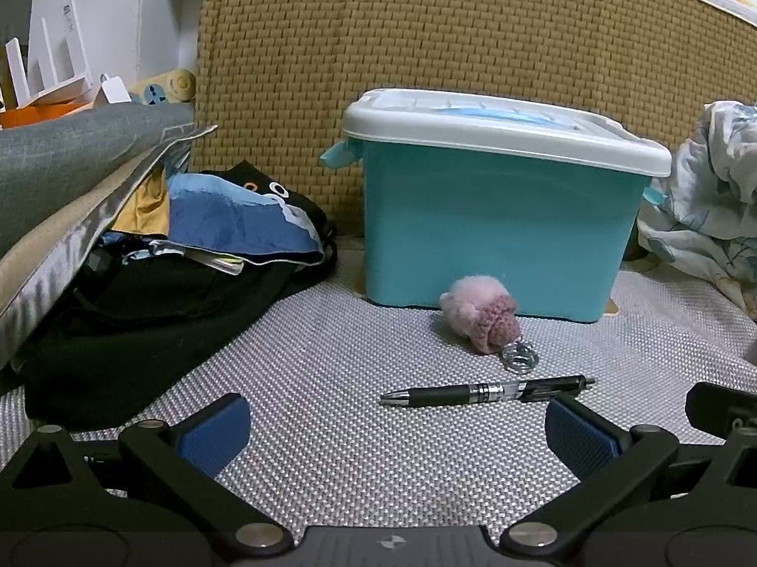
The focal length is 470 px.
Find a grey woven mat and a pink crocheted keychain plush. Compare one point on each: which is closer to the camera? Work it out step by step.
Grey woven mat: at (340, 460), depth ~ 22.9 cm
Pink crocheted keychain plush: at (479, 314), depth ~ 32.5 cm
Depths: 22.9 < 32.5
Answer: grey woven mat
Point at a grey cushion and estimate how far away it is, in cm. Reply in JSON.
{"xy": [14, 185], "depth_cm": 24.3}
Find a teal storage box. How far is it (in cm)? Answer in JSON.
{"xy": [498, 215], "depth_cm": 35.2}
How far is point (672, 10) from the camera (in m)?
0.50
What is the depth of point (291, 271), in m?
0.41
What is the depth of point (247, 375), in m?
0.29
